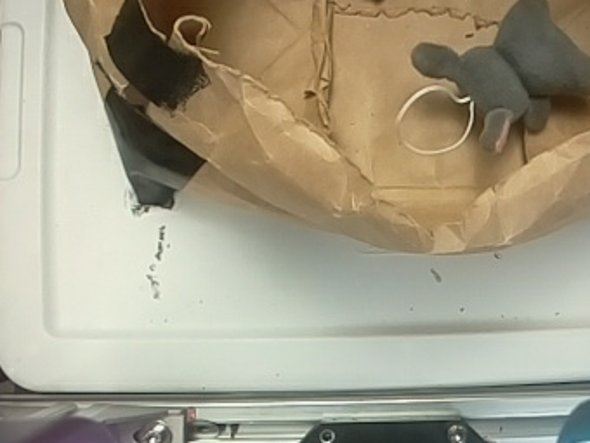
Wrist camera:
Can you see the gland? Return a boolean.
false
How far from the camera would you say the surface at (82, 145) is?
~296 millimetres
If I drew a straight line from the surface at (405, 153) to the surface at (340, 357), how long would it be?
~104 millimetres
